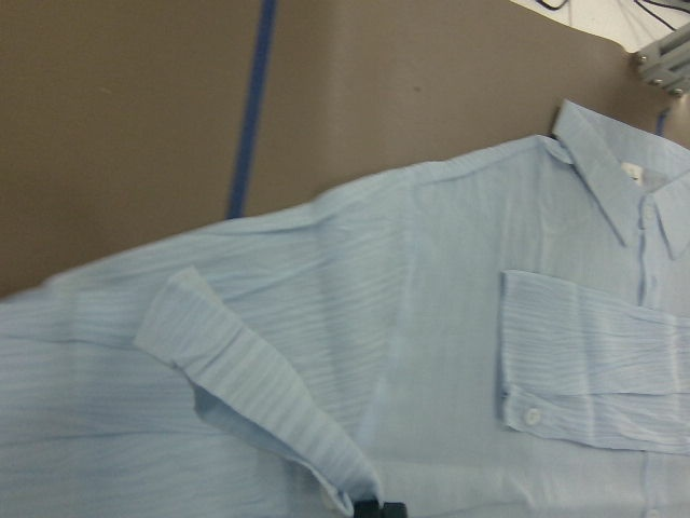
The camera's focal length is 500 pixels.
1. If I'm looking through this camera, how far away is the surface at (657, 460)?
40.6 centimetres.
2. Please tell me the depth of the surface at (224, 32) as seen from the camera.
31.0 centimetres.
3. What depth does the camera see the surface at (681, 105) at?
49.2 centimetres.
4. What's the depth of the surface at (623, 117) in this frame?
45.2 centimetres.
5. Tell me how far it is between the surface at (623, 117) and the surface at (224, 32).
35.6 centimetres.
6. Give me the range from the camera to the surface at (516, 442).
35.1 centimetres.
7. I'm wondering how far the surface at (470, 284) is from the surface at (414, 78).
15.4 centimetres.
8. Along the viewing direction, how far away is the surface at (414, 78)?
36.3 centimetres.
